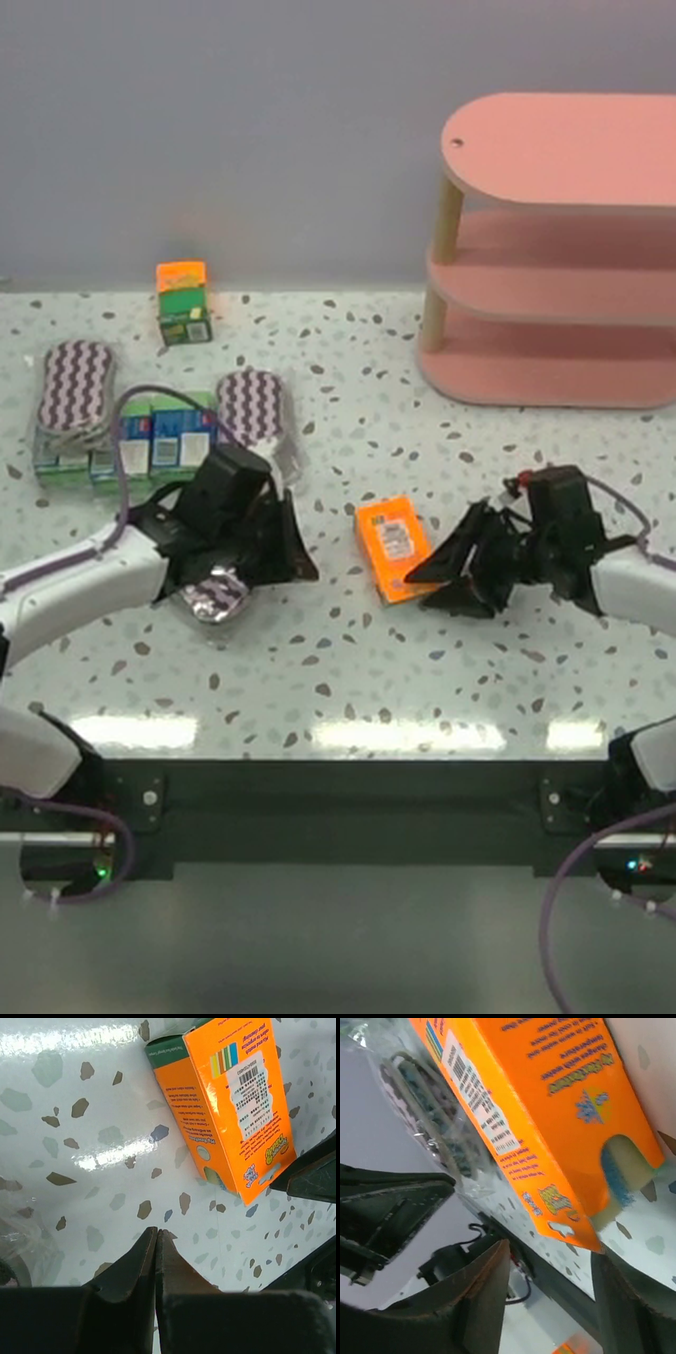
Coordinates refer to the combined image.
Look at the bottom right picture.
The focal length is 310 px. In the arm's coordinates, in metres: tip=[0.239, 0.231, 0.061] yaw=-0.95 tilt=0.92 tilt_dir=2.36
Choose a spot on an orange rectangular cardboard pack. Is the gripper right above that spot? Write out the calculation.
Orange rectangular cardboard pack: pixel (538, 1120)
Spot straight below the gripper: (562, 1238)
Error right in the picture ≈ -0.016 m
Error up in the picture ≈ 0.064 m
Picture right, in the arm's axes = (cos(yaw), sin(yaw)) = (cos(-0.95), sin(-0.95)) = (0.582, -0.813)
Picture up, in the arm's axes = (-sin(yaw), cos(yaw)) = (0.813, 0.582)
Move = error right * picture right + error up * picture up = -0.016 * (0.582, -0.813) + 0.064 * (0.813, 0.582) = (0.043, 0.050) m
New position = tip + move = (0.239, 0.231) + (0.043, 0.050) = (0.282, 0.281) m
Distance to move = sqrt(0.043^2 + 0.050^2) = 0.066 m
Lined up (within 0.02 m)? 0.066 >= 0.02, so no
